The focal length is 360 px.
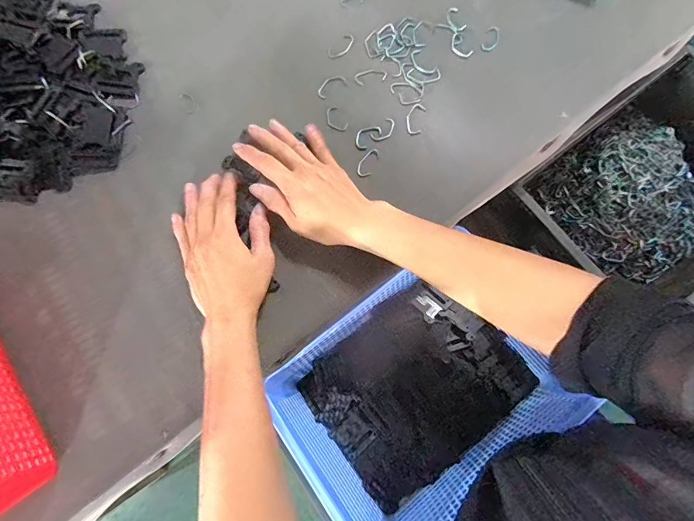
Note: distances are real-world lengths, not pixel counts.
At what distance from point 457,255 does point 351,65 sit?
0.879ft

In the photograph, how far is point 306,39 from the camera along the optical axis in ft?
1.409

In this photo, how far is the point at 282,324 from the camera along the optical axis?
14.21 inches

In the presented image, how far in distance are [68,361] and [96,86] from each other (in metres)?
0.300

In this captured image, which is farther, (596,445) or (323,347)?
(323,347)

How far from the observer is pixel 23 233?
37.0cm

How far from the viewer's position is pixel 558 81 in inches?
19.01

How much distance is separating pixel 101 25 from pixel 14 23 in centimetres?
9.1

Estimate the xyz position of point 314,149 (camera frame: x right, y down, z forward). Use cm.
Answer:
(-3.4, -11.8, 38.2)

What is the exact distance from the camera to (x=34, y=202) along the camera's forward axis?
0.381 m

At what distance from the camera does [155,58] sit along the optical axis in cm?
42.5

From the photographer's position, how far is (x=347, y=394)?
0.441m

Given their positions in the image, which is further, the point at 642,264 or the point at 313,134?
the point at 642,264

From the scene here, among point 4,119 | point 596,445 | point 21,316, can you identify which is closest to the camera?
point 596,445

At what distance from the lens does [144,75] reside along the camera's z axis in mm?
419

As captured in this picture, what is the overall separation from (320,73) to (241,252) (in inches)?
9.32

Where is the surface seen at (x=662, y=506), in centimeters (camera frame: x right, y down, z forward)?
(14.9, 11.6, 17.0)

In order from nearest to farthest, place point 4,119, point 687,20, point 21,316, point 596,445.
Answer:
point 596,445 < point 21,316 < point 4,119 < point 687,20

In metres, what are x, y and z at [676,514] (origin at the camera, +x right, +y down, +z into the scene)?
(0.150, 0.116, 0.164)

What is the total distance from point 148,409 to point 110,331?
8.4 cm

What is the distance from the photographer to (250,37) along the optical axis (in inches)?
17.13

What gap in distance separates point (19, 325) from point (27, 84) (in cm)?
26.7

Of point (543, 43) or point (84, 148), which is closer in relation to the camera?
point (84, 148)
